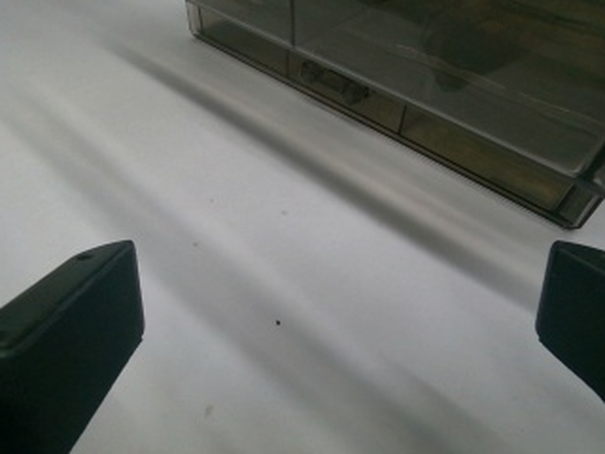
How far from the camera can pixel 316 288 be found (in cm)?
13.6

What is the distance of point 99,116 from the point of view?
0.647 ft

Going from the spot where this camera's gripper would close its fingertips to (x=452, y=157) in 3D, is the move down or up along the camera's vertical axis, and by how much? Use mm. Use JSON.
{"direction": "up", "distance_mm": 36}

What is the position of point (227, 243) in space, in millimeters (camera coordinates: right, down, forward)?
(-27, 6, 147)

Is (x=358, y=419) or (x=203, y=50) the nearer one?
(x=358, y=419)

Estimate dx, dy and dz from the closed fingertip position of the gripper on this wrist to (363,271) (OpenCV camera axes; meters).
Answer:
(0.012, 0.009, 0.028)

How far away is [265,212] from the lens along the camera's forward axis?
6.22 inches

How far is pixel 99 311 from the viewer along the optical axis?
2.69 inches

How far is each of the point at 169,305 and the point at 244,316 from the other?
0.024 metres

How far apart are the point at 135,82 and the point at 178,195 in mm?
94

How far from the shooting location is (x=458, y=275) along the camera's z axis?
0.463ft

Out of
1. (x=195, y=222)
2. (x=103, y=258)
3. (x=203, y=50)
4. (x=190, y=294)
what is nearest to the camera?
(x=103, y=258)

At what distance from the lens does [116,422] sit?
0.106 m

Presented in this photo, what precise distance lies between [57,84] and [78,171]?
77 millimetres

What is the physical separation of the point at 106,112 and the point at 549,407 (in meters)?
0.213

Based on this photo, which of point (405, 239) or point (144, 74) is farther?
point (144, 74)

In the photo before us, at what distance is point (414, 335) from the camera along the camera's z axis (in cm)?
12.6

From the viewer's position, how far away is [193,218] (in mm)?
155

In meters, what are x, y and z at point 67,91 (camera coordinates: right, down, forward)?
(-0.121, -0.070, 0.211)

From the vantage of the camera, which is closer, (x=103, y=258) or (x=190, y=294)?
(x=103, y=258)

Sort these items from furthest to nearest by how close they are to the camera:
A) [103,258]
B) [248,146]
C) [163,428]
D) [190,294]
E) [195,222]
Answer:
[248,146] > [195,222] > [190,294] > [163,428] > [103,258]

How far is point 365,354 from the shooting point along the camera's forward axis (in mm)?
121

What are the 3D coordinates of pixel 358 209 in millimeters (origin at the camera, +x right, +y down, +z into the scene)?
(22, -7, 161)

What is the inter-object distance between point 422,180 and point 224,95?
110mm

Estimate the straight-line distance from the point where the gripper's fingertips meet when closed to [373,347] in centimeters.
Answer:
3.3

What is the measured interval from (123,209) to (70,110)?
0.260 ft

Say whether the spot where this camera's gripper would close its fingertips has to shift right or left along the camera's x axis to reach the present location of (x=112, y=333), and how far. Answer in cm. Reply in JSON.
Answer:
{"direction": "left", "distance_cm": 4.3}
